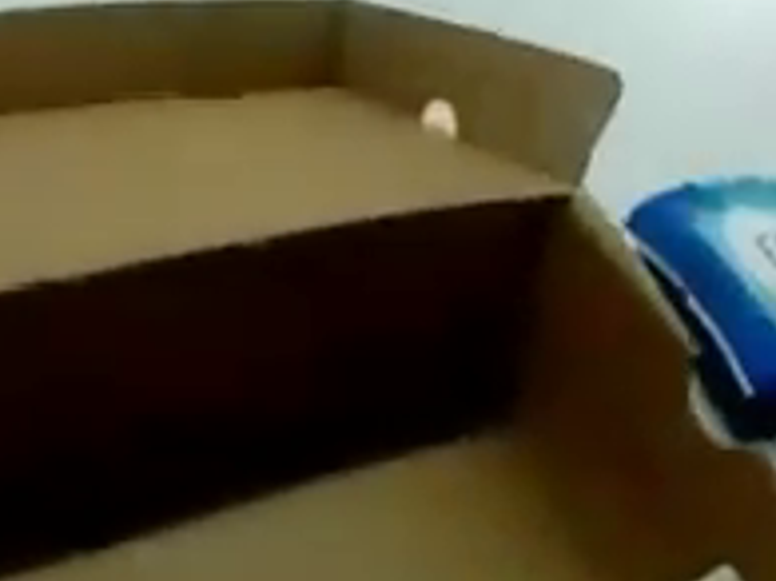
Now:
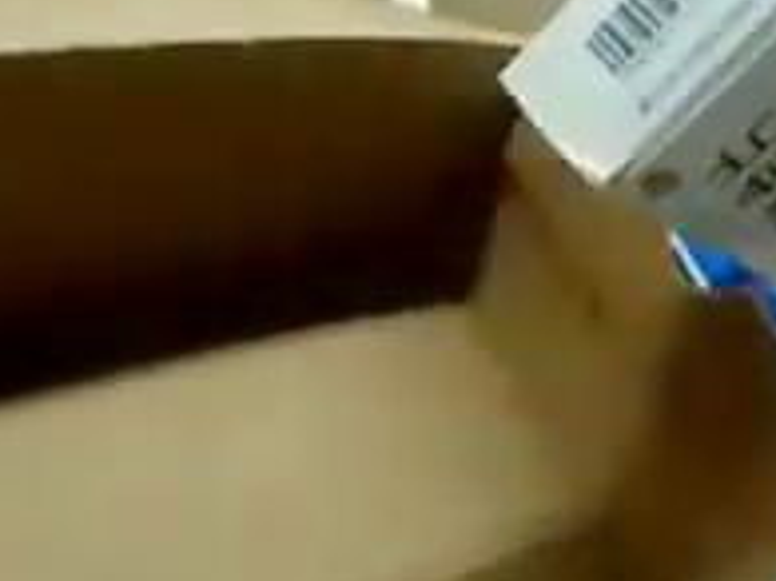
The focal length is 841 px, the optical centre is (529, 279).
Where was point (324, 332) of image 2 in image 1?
[381, 462]
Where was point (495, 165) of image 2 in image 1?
[532, 287]
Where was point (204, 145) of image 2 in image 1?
[249, 322]
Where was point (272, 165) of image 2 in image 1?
[317, 328]
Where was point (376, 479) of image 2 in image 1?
out of view
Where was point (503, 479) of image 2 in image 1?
out of view
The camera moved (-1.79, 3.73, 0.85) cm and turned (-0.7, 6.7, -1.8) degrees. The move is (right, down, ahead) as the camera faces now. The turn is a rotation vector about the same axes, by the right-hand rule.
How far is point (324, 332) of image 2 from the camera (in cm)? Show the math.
Match in image 1: (381, 462)
Lens distortion: small
Without the rotation = (381, 462) rotated by (0.7, -6.7, 1.8) degrees = (272, 450)
Parallax in y = 450 - 332 = 118 px
Pixels from centre = 450 - 279 = 171 px
Depth = (focal length * move down - pixels from centre * move ahead) / parallax = (841 * 3.73 - 171 * 0.85) / 118 = (3136.93 - 145.35) / 118 = 2991.58 / 118 = 25.4 cm
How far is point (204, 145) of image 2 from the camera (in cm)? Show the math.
Match in image 1: (249, 322)
Lens distortion: too large to triangulate
Estimated depth ~ 18.6 cm
